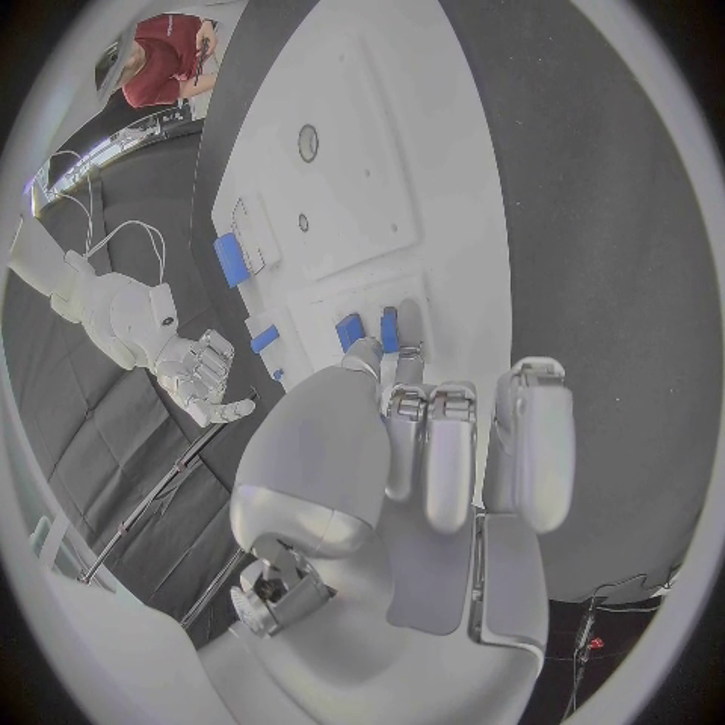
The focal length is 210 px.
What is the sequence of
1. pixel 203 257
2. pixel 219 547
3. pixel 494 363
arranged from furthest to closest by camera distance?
pixel 219 547
pixel 203 257
pixel 494 363

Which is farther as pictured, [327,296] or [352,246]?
[327,296]

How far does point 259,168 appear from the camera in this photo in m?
0.162

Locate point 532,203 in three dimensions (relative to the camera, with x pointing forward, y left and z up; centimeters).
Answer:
(7.5, -8.8, 6.8)

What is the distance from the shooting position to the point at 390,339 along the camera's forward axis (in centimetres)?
13.5

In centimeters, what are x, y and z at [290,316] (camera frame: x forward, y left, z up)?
(24.7, 9.5, 4.7)

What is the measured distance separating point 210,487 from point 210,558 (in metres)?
0.331

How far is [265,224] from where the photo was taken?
19.1cm

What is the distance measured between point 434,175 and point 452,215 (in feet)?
0.068

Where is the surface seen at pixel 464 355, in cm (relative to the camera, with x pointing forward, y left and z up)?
(13.6, -6.9, 0.4)

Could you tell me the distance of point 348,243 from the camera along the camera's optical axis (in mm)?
143

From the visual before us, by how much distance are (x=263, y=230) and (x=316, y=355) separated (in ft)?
0.434

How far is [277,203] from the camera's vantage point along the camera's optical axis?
168 millimetres

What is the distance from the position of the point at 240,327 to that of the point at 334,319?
0.393m

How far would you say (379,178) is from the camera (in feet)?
0.351

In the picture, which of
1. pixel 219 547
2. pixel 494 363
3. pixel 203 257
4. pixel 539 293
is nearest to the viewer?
pixel 539 293

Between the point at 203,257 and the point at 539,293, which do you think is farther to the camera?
the point at 203,257

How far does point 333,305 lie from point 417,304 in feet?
0.273

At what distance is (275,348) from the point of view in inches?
12.34

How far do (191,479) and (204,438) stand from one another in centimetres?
39.4

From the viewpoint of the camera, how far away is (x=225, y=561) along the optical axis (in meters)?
0.756

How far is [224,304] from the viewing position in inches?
18.91

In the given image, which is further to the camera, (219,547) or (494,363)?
(219,547)
